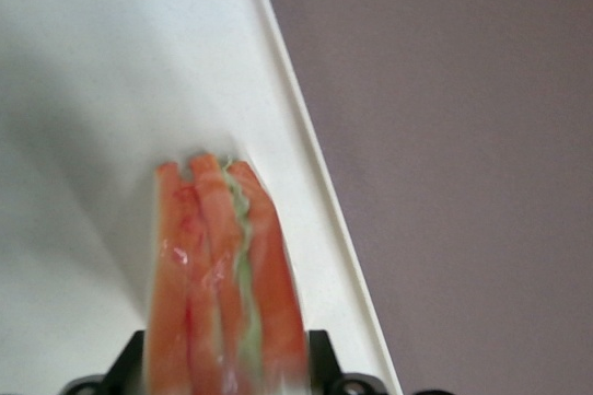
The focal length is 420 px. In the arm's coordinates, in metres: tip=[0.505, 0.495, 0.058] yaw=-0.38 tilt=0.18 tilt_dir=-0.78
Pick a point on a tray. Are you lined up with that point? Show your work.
Tray: at (38, 135)
Going straight down, the gripper lands at: (234, 345)
Gap right in the picture: about -0.080 m
Gap up in the picture: about 0.076 m
Picture right, in the arm's axes = (cos(yaw), sin(yaw)) = (cos(-0.38), sin(-0.38)) = (0.929, -0.371)
Picture up, in the arm's axes = (-sin(yaw), cos(yaw)) = (0.371, 0.929)
Move = gap right * picture right + gap up * picture up = -0.080 * (0.929, -0.371) + 0.076 * (0.371, 0.929) = (-0.046, 0.100) m
New position = tip + move = (0.505, 0.495) + (-0.046, 0.100) = (0.459, 0.595) m
Distance to move = sqrt((-0.046)^2 + 0.100^2) = 0.110 m
Lined up (within 0.02 m)? 0.110 >= 0.02, so no
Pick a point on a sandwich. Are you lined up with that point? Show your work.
Sandwich: at (224, 288)
Going straight down, the gripper lands at: (234, 345)
Gap right in the picture: about -0.003 m
Gap up in the picture: about 0.027 m
Picture right, in the arm's axes = (cos(yaw), sin(yaw)) = (cos(-0.38), sin(-0.38)) = (0.929, -0.371)
Picture up, in the arm's axes = (-sin(yaw), cos(yaw)) = (0.371, 0.929)
Move = gap right * picture right + gap up * picture up = -0.003 * (0.929, -0.371) + 0.027 * (0.371, 0.929) = (0.007, 0.026) m
New position = tip + move = (0.505, 0.495) + (0.007, 0.026) = (0.512, 0.521) m
Distance to move = sqrt(0.007^2 + 0.026^2) = 0.027 m
Lined up (within 0.02 m)? 0.027 >= 0.02, so no
